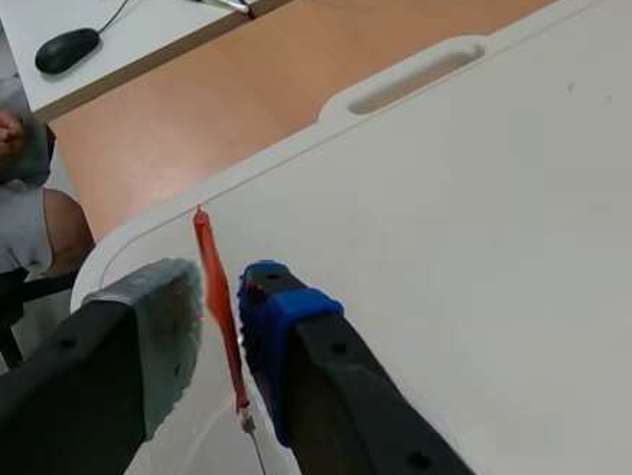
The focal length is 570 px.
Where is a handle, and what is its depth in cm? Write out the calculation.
Position in the image: (420, 70)
Endpoints: (319, 121), (485, 38)
Size in the image = √((485 − 319)² + (121 − 38)²) = 186 px
Physical size ≈ 13.5 cm
Depth = focal length × physical size ÷ size in the image = 570 × 13.5 ÷ 186 = 41.4 cm
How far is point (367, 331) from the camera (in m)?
0.30
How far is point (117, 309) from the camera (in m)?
0.10
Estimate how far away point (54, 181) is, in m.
1.15
